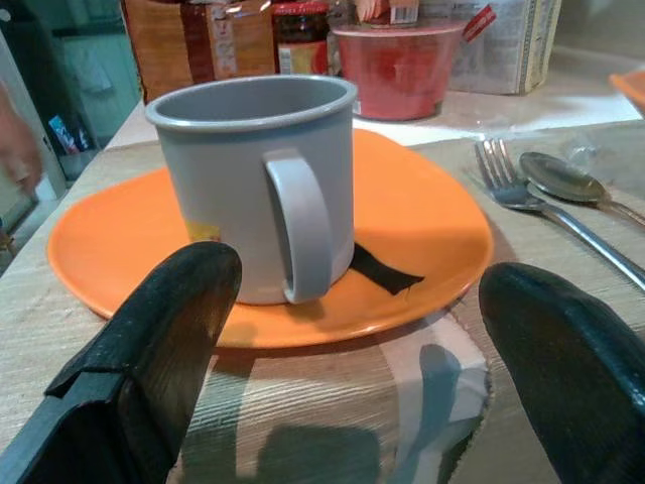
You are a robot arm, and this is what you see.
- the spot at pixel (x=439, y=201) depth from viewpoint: 9.5 inches
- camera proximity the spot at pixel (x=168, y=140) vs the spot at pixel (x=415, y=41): The spot at pixel (x=168, y=140)
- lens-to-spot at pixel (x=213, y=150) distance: 5.6 inches
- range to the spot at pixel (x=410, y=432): 6.7 inches
